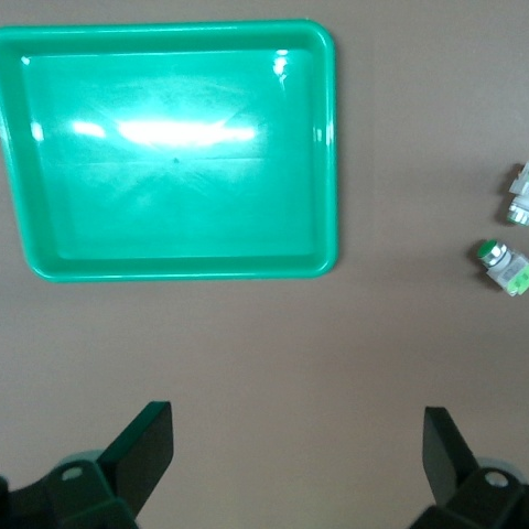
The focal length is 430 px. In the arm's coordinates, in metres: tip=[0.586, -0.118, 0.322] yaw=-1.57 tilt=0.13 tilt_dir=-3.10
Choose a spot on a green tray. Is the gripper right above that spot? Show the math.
Green tray: pixel (328, 143)
Spot straight below the gripper: (314, 265)
Gap right in the picture ≈ 0.019 m
Gap up in the picture ≈ 0.126 m
Picture right, in the arm's axes = (cos(yaw), sin(yaw)) = (cos(-1.57), sin(-1.57)) = (0.001, -1.000)
Picture up, in the arm's axes = (-sin(yaw), cos(yaw)) = (1.000, 0.001)
Move = gap right · picture right + gap up · picture up = 0.019 · (0.001, -1.000) + 0.126 · (1.000, 0.001) = (0.126, -0.019) m
Goal = tip + move = (0.586, -0.118) + (0.126, -0.019) = (0.712, -0.137) m
Distance to move = √(0.126² + (-0.019)²) = 0.127 m
Lined up (within 0.02 m)? 0.127 ≥ 0.02, so no
